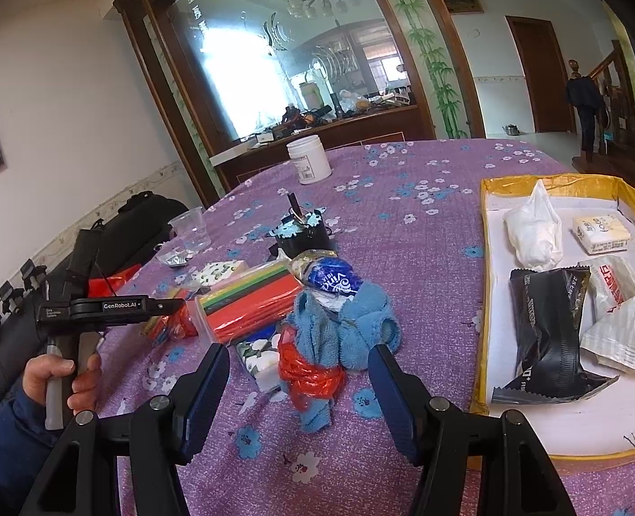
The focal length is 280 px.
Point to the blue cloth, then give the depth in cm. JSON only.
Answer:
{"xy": [346, 320], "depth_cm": 18.1}

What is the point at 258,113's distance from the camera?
152.3 cm

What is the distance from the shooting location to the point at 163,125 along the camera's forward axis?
1.661 metres

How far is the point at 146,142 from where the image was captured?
60.88 inches

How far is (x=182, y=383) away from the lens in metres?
0.080

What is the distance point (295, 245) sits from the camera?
0.962 feet

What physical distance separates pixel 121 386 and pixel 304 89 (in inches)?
60.95

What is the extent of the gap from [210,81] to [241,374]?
1.915 metres

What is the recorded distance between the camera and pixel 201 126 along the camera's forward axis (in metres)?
1.458

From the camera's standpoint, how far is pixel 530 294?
141mm

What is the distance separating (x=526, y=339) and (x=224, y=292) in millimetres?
227

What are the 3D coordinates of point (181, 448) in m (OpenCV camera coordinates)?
(-0.037, 0.052, 0.056)

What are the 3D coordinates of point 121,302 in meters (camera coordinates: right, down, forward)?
(-0.186, 0.040, 0.211)

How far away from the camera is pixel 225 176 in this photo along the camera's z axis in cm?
160.7

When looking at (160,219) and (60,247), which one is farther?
(160,219)

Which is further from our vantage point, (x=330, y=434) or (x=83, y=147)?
(x=83, y=147)

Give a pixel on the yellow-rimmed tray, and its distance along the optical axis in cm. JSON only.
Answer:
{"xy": [491, 280], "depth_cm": 16.0}

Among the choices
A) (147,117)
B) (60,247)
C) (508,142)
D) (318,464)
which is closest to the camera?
(318,464)

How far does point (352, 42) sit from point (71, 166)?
1.699m
